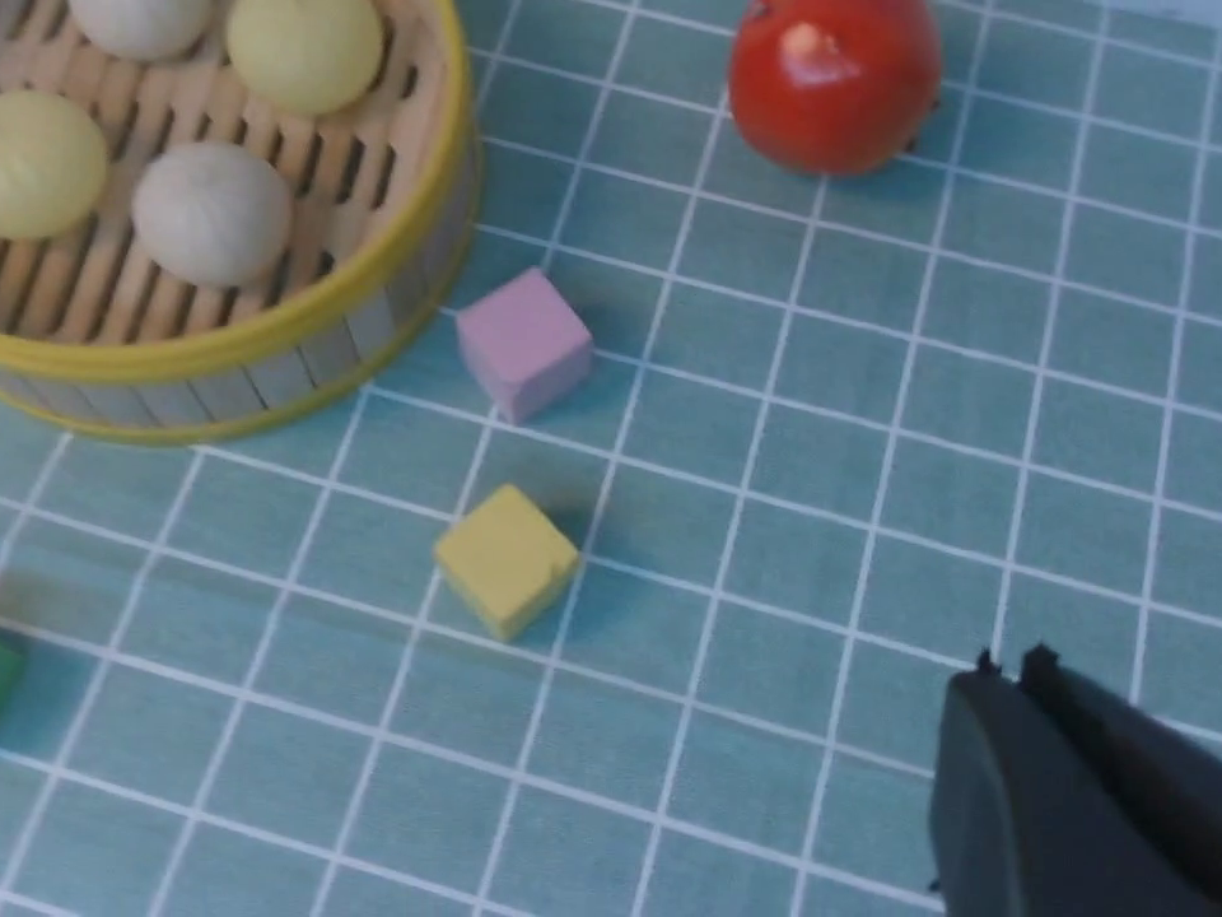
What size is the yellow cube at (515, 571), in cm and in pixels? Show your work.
Real size ≈ 4.0 cm
Edge pixels: (465, 517), (548, 606)
Size in the image = √((548 - 465)² + (606 - 517)²) = 122 px
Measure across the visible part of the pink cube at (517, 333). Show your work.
Real size ≈ 4.5 cm
Edge pixels: (491, 293), (559, 396)
Size in the image = √((559 - 491)² + (396 - 293)²) = 123 px
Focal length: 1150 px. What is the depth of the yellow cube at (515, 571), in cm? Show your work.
Depth = focal length · real size / size in the image = 1150 · 4.0 / 122 = 37.7 cm
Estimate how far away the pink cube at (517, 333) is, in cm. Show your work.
Depth = focal length · real size / size in the image = 1150 · 4.5 / 123 = 42.1 cm
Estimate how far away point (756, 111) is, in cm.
43.0
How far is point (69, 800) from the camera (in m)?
0.380
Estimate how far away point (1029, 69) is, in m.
0.489
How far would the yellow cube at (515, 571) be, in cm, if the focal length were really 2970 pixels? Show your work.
Depth = focal length · real size / size in the image = 2970 · 4.0 / 122 = 97.4 cm
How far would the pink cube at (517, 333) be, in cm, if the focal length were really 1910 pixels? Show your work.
Depth = focal length · real size / size in the image = 1910 · 4.5 / 123 = 69.9 cm
